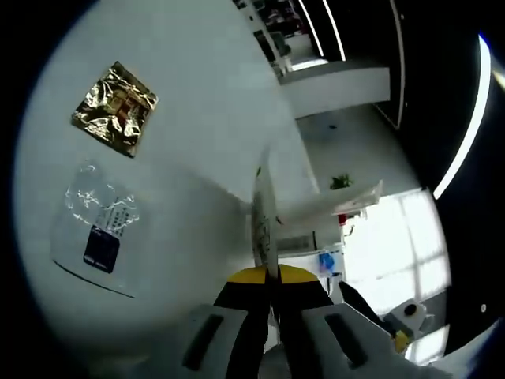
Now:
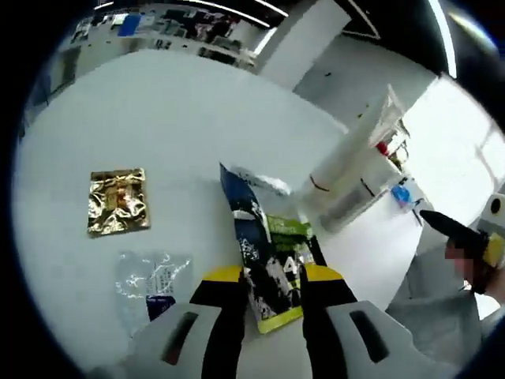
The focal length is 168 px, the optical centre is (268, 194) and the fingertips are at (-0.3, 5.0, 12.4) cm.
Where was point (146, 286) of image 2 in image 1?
[98, 214]
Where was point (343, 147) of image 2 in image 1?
[313, 201]
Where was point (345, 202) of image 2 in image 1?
[290, 241]
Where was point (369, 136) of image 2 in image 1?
[337, 205]
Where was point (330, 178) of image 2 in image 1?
[290, 217]
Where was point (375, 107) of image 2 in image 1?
[357, 188]
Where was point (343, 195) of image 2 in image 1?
[293, 235]
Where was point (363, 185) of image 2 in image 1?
[312, 237]
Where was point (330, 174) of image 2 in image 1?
[293, 213]
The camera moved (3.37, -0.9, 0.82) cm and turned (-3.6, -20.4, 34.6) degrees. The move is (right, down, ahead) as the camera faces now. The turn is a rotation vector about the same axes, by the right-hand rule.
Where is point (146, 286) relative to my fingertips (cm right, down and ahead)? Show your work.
Same point in image 1: (98, 214)
Lens distortion: too large to triangulate
Depth by eye ~ 7.9 cm
Right of the camera ~ -8.5 cm
Down from the camera ~ 6.4 cm
From the fingertips = (right, down, depth) - fingertips = (-8.5, 6.4, 7.9) - (-0.3, 5.0, 12.4) = (-8.2, 1.4, -4.5) cm
Between the fingers? no
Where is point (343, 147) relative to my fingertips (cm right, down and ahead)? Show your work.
Same point in image 1: (313, 201)
Lens distortion: too large to triangulate
Depth by eye ~ 17.0 cm
Right of the camera ~ 8.4 cm
Down from the camera ~ -5.3 cm
From the fingertips = (right, down, depth) - fingertips = (8.4, -5.3, 17.0) - (-0.3, 5.0, 12.4) = (8.7, -10.3, 4.6) cm
Between the fingers? no
